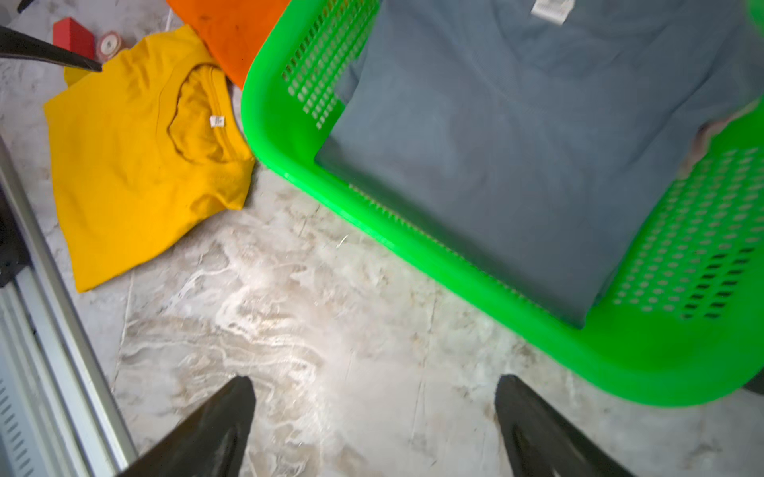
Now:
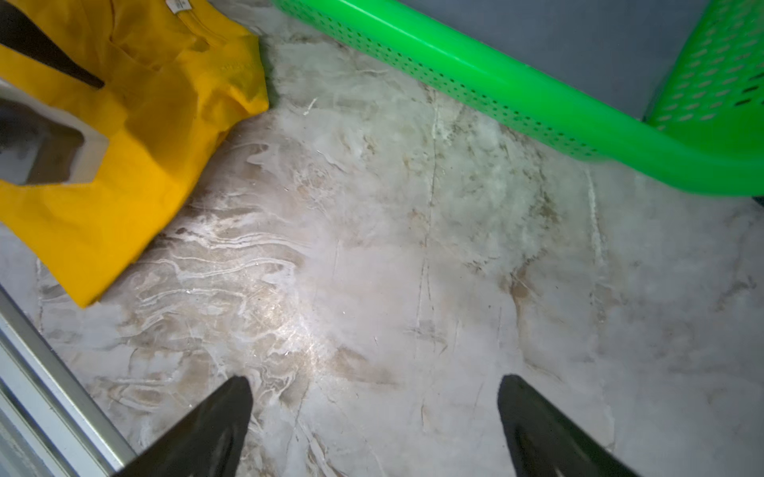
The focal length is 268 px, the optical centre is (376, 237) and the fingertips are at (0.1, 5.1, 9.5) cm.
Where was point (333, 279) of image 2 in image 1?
[345, 384]
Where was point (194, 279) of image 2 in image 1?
[236, 366]
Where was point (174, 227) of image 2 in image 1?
[227, 321]
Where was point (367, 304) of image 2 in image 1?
[370, 411]
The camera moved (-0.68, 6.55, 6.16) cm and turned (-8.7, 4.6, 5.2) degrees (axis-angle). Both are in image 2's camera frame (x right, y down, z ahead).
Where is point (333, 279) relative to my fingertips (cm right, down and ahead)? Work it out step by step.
Same point in image 1: (345, 384)
Lens distortion: small, but non-square pixels can throw off triangulation
Depth ≈ 22.0 cm
Right of the camera ≈ -3.6 cm
Down from the camera ≈ 3.2 cm
From the fingertips = (right, down, depth) - fingertips = (-3.6, 3.2, 22.0) - (0.1, 5.1, 9.5) = (-3.7, -1.9, 12.5) cm
If I closed now, would that point be between the fingertips? no
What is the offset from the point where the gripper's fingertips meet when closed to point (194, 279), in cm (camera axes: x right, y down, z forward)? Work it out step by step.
Same point in image 1: (236, 366)
Lens distortion: small, but non-square pixels can throw off triangulation
Depth ≈ 23.0 cm
Right of the camera ≈ -15.6 cm
Down from the camera ≈ 3.4 cm
From the fingertips = (right, down, depth) - fingertips = (-15.6, 3.4, 23.0) - (0.1, 5.1, 9.5) = (-15.7, -1.7, 13.5) cm
If I closed now, would that point be between the fingertips? no
